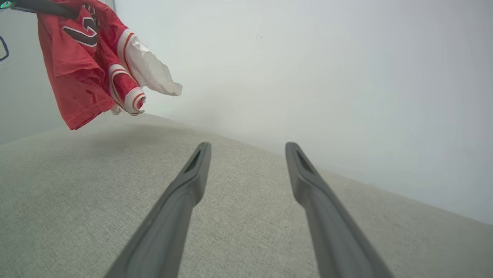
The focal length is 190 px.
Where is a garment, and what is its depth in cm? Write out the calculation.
Pixel: (101, 65)
Opposite edges: (47, 73), (140, 42)
Size in pixels = sqrt((140 - 47)^2 + (73 - 42)^2) = 98 px
True size ≈ 16.0 cm
Distance from the camera = focal length * true size / size in pixels = 190 * 16.0 / 98 = 31.0 cm
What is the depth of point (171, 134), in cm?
47.6
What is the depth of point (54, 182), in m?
0.283
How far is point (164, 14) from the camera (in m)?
0.652
